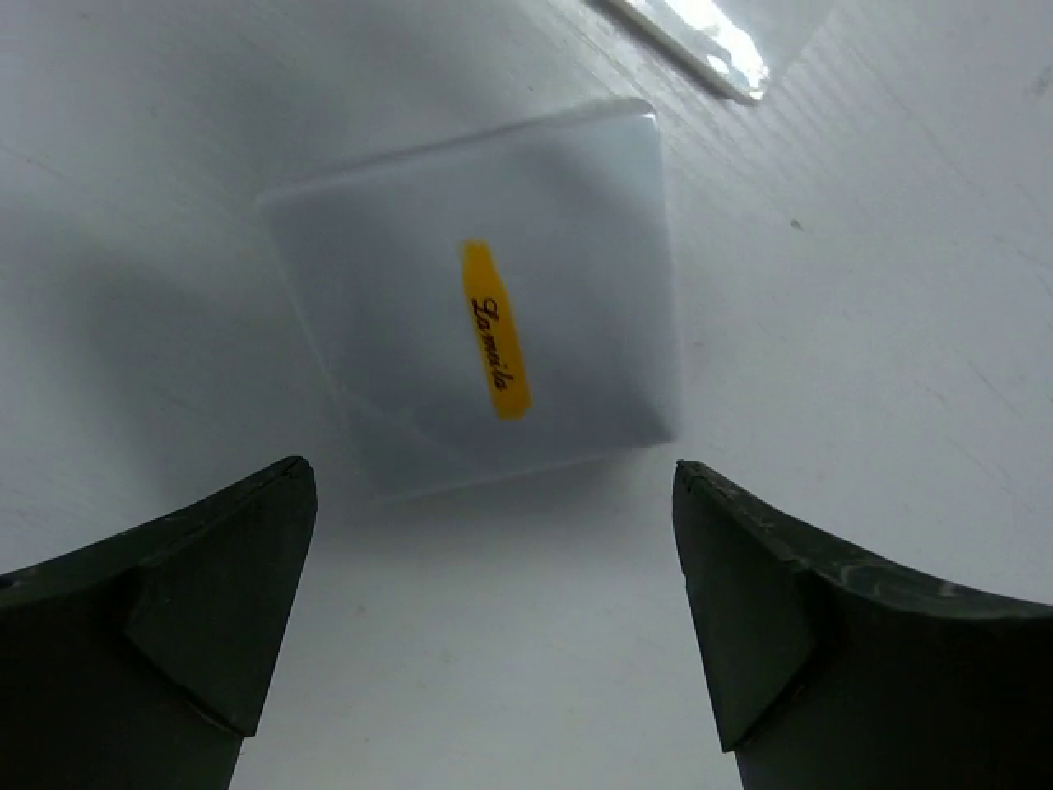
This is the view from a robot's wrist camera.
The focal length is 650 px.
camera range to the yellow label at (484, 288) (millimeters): 132
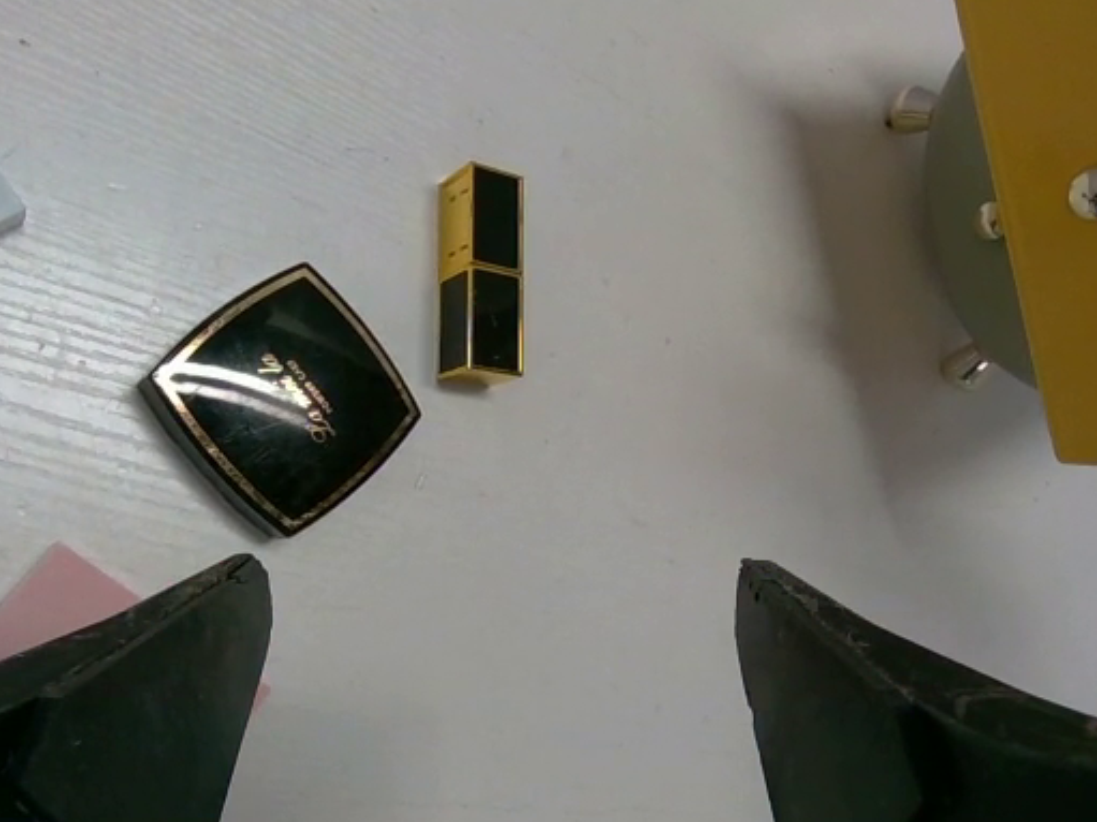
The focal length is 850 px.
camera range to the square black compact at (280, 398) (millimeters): 249
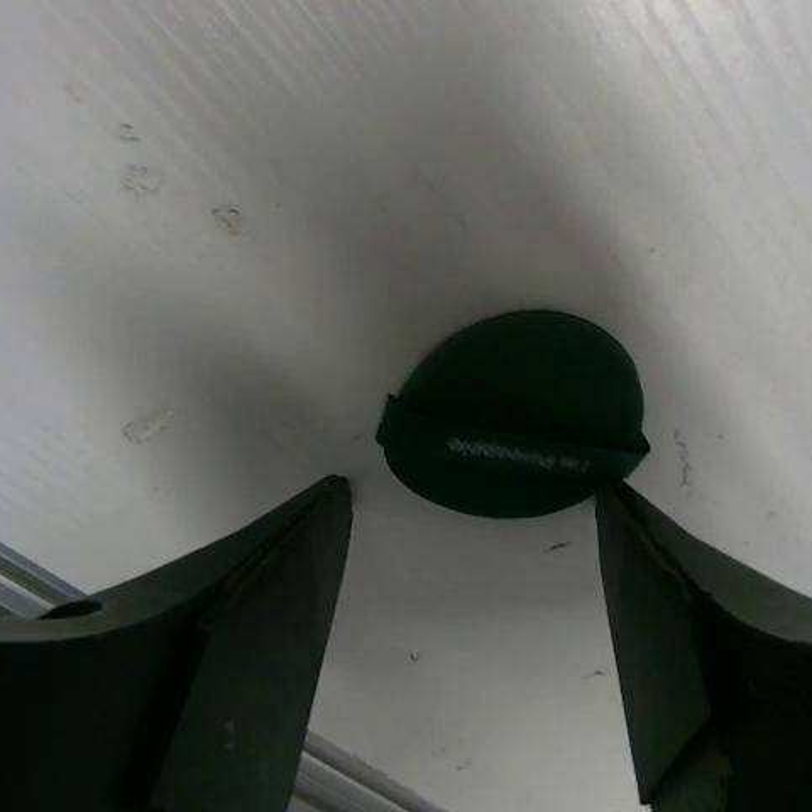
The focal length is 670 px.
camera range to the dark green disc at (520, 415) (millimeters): 129
